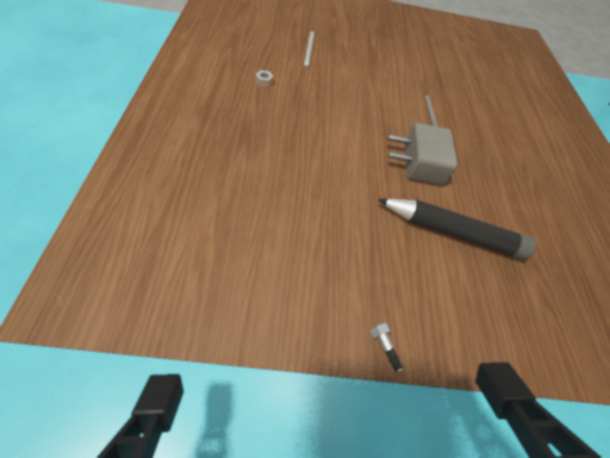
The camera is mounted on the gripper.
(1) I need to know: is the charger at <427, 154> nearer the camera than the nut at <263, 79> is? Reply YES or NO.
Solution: YES
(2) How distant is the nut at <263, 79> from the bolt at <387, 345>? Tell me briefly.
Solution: Somewhere around 9.0 inches.
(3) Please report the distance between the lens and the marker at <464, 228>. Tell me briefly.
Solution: That's 8.6 inches.
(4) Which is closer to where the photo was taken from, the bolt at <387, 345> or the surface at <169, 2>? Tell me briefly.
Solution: the bolt at <387, 345>
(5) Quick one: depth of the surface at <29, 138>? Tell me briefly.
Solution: Close to 9.0 inches.
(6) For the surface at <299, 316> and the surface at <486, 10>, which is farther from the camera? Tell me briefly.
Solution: The surface at <486, 10> is the more distant one.
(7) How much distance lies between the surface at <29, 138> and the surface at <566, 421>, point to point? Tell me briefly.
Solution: ~14.0 inches
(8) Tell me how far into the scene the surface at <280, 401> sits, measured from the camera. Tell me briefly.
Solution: Its depth is about 6.4 inches.
